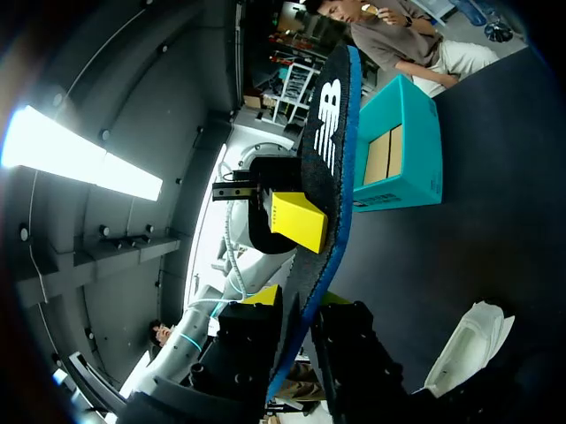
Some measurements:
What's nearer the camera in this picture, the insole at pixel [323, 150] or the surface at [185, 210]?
insole at pixel [323, 150]
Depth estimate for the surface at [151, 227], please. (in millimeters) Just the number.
3101
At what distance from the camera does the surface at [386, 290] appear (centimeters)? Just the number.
40.5
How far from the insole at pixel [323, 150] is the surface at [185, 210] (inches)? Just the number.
200.7
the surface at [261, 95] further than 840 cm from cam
nope
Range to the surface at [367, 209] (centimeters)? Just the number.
57.0
